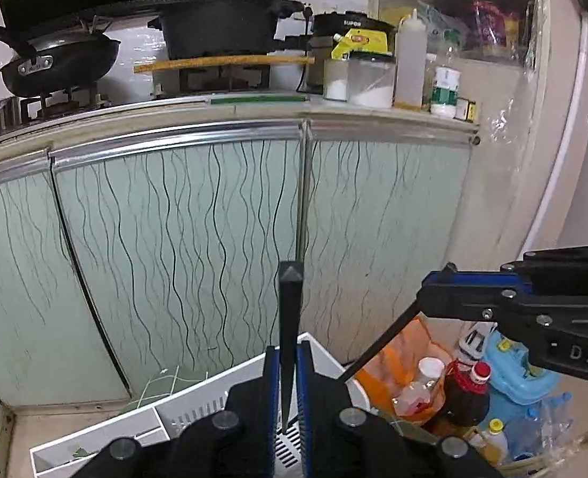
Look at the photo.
<question>the depth at the spot at pixel [464, 48], in centimeters? Just the number.</question>
<answer>69.2</answer>
<question>Let me check the distance from the spot at pixel [65, 159] to the spot at pixel [309, 251]. Use centimeters. Just the number.</question>
<answer>50.4</answer>
<question>What distance is the spot at pixel [65, 159] from the camera at, in centimeters? Just the number.</question>
<answer>44.4</answer>
<question>Estimate the distance from the camera to the spot at pixel [506, 85]. Use centimeters. Just the number.</question>
<answer>56.3</answer>
